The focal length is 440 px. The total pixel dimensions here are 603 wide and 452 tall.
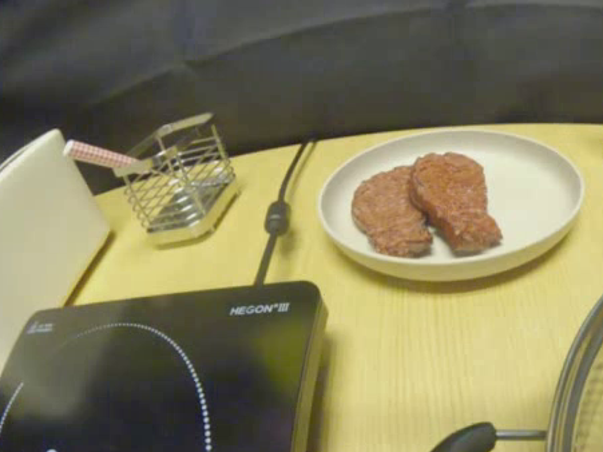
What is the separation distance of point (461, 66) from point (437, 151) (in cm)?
12.3

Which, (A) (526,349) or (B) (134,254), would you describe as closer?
(A) (526,349)

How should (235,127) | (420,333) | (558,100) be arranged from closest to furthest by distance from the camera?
(420,333)
(558,100)
(235,127)

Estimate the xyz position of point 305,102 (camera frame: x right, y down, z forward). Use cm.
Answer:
(-0.7, -16.3, 48.9)

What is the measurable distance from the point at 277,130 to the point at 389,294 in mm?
324

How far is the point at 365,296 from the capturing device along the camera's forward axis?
28.0 centimetres

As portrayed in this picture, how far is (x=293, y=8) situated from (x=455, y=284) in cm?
37.3

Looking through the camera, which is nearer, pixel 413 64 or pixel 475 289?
pixel 475 289

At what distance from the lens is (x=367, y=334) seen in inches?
9.92

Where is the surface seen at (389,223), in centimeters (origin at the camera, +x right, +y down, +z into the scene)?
(6.4, -0.2, 31.0)

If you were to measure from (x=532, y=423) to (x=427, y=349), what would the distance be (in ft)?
0.260

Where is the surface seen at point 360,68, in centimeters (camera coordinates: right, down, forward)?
(4.7, -19.7, 44.7)

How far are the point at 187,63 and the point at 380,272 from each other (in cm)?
38.5

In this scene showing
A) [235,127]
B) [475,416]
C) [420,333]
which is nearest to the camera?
[475,416]

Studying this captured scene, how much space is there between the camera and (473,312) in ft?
0.780

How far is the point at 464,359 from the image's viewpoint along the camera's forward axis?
21.3 centimetres

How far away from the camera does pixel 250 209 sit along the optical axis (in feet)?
1.407

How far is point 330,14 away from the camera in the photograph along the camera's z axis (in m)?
0.412

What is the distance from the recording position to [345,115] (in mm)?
489

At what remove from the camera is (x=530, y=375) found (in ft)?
0.615

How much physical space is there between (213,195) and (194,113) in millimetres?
162

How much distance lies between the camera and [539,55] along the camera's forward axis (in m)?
0.374

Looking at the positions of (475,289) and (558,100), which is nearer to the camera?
(475,289)
